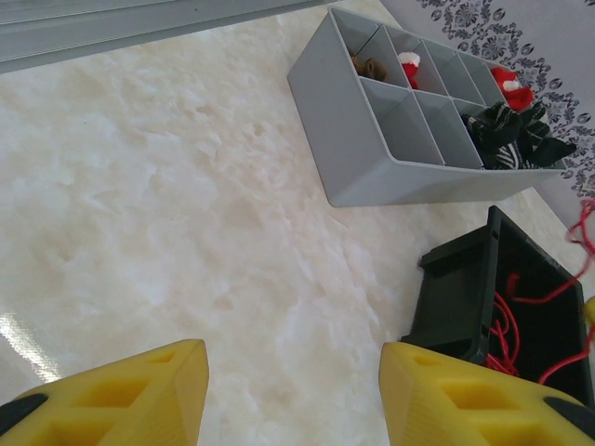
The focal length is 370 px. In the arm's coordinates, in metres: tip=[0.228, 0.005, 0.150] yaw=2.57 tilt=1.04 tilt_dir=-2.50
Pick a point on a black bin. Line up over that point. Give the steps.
Black bin: at (456, 297)
Where the gripper would land: (162, 390)
Gap right in the image ≈ 0.202 m
Gap up in the image ≈ 0.072 m
Image right, in the arm's axes = (cos(yaw), sin(yaw)) = (cos(2.57), sin(2.57)) = (-0.841, 0.541)
Image up, in the arm's axes = (-sin(yaw), cos(yaw)) = (-0.541, -0.841)
Move = gap right · image right + gap up · image up = 0.202 · (-0.841, 0.541) + 0.072 · (-0.541, -0.841) = (-0.209, 0.049) m
New position = tip + move = (0.228, 0.005) + (-0.209, 0.049) = (0.019, 0.054) m
Length of the move = √((-0.209)² + 0.049²) = 0.215 m
Lined up before moving (within 0.02 m)? 0.215 ≥ 0.02, so no
